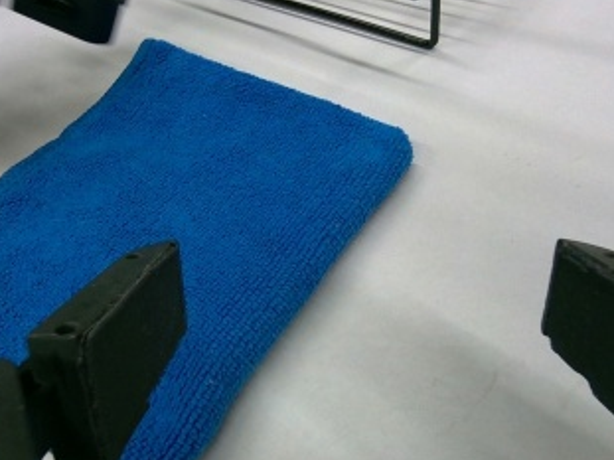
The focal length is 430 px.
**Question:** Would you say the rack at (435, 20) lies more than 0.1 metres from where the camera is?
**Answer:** Yes

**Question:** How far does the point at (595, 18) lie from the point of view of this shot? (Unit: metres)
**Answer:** Depth: 0.207 metres.

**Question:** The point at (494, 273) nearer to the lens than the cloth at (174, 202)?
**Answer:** Yes

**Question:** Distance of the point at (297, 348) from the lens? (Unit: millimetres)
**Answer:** Depth: 141 millimetres.

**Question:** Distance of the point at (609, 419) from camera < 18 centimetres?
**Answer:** Yes

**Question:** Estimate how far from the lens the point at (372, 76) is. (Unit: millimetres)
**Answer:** The depth is 215 millimetres.

